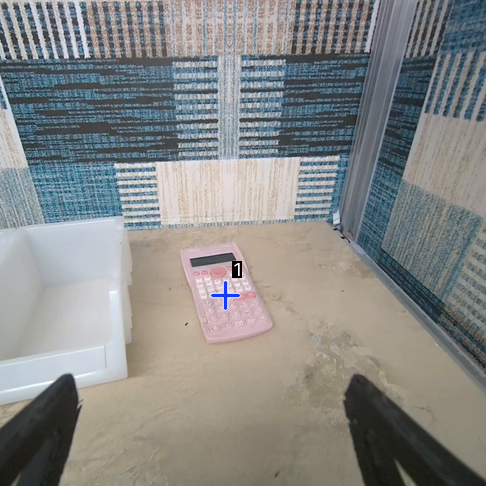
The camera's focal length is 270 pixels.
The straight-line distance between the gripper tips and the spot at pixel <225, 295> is 22 centimeters.
